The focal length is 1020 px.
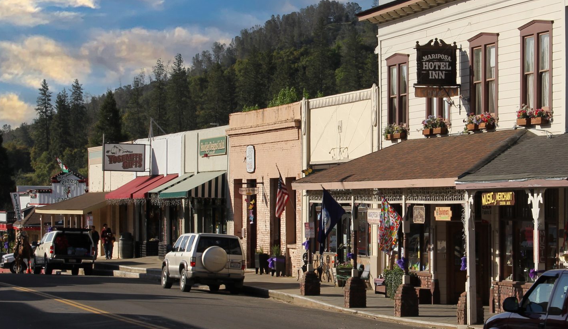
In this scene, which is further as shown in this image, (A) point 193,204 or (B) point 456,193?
(A) point 193,204

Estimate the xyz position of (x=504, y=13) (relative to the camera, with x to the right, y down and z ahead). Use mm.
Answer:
(5437, -3728, 24817)

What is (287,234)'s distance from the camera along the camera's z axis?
38.4 metres

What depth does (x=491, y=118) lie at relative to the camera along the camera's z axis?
2513 cm

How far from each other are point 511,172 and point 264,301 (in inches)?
444

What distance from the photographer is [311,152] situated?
36.6 meters

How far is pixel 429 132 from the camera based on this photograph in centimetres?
2813

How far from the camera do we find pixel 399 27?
30.2 metres

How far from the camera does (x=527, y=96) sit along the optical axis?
2400 cm

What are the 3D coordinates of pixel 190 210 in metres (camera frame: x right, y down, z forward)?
(-4.44, 2.19, 49.05)

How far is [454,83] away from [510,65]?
2093 millimetres

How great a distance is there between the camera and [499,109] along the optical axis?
2510 cm

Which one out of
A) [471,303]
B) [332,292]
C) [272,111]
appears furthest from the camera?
[272,111]

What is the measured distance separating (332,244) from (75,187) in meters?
37.1

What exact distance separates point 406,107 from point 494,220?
615cm

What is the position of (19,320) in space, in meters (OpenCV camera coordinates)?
(-5.64, 3.34, 22.31)

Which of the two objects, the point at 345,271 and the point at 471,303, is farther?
the point at 345,271

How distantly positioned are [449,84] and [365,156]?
15.8 feet

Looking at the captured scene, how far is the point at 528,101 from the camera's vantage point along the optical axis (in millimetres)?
23940

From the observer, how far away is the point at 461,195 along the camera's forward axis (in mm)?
22561

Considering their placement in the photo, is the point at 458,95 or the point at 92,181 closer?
the point at 458,95

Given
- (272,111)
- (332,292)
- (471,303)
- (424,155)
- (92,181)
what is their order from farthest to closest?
(92,181) → (272,111) → (332,292) → (424,155) → (471,303)

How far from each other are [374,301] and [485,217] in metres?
4.49
